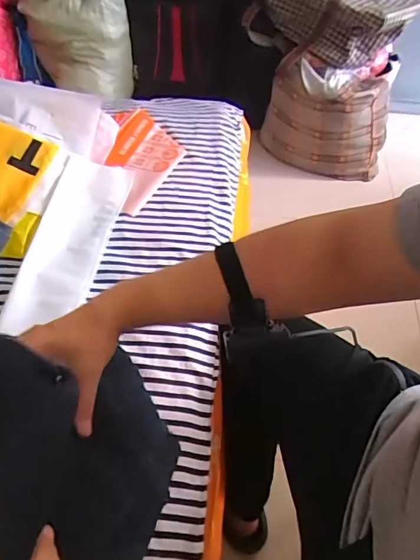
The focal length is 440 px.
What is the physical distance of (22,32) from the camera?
1.577m

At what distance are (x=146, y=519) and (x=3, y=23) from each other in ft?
5.527

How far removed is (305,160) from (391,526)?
57.24 inches

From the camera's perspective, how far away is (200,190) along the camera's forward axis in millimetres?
872

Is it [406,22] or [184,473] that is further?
[406,22]

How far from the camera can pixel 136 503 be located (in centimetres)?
42.2

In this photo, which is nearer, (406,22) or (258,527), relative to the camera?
(258,527)

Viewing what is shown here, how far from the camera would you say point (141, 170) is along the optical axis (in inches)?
35.66

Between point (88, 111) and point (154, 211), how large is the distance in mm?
278

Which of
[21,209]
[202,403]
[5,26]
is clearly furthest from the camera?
[5,26]

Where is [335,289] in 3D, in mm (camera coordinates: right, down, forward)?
(118, 9, 410)

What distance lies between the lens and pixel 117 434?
1.501ft

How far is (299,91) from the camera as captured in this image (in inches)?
57.13

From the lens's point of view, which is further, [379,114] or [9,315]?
[379,114]

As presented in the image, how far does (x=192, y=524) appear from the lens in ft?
1.794

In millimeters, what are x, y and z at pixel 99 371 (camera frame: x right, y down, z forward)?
(-107, 88, 426)

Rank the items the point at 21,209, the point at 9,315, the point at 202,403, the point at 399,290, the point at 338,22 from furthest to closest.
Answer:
the point at 338,22 → the point at 21,209 → the point at 9,315 → the point at 202,403 → the point at 399,290

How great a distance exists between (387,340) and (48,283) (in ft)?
2.340

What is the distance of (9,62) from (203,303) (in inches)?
64.47

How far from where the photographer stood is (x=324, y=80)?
4.627 feet

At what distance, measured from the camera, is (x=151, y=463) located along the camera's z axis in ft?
1.539

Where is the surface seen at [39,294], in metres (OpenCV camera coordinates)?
(-0.281, 0.024, 0.725)

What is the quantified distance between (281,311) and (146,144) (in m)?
0.639
